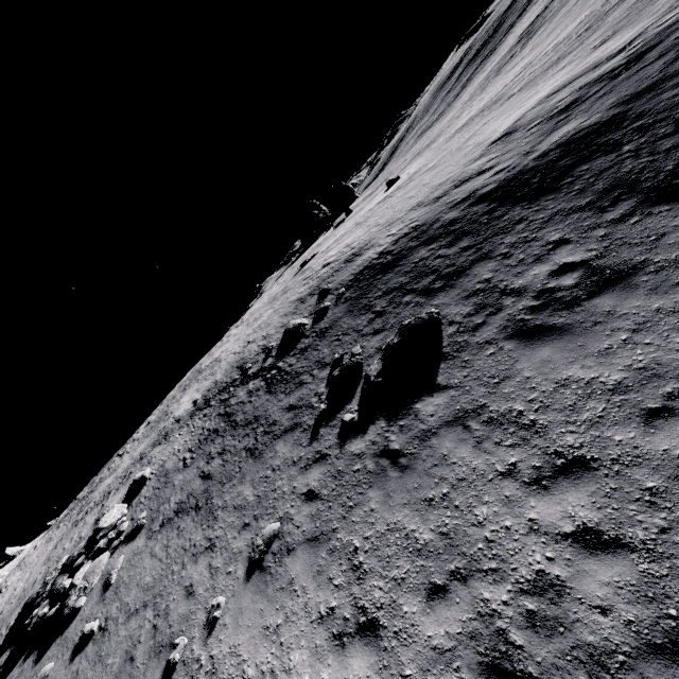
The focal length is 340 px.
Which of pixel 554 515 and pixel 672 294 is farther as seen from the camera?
pixel 672 294

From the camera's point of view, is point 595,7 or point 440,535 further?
point 595,7

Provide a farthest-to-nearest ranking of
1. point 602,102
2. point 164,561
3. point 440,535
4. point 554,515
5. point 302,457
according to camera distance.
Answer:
point 602,102
point 164,561
point 302,457
point 440,535
point 554,515

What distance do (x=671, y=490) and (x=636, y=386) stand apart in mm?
1615

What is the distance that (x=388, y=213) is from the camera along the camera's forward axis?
70.4 feet

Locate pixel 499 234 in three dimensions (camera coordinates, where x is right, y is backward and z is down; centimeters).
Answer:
(508, -1080, -333)

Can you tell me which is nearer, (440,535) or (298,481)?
(440,535)

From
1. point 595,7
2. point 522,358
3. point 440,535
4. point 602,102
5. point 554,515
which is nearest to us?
point 554,515

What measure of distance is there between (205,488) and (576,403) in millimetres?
11838

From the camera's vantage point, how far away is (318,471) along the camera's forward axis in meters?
9.05

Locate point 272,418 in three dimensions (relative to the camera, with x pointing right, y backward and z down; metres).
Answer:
(-2.53, -12.77, 2.97)

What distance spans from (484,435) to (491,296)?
13.4 ft

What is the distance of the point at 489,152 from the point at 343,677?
19.4 meters

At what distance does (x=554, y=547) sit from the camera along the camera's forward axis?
4637mm

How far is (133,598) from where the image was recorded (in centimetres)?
1023

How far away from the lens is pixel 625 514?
4.38 meters

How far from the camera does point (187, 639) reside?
309 inches

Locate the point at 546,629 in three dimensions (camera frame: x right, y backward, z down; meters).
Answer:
(2.53, -4.14, 3.54)

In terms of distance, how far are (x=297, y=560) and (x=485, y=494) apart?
14.4ft

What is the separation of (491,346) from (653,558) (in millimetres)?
4618

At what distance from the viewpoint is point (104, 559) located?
41.9 ft

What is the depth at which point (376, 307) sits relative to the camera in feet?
43.9

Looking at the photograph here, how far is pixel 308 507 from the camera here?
838cm
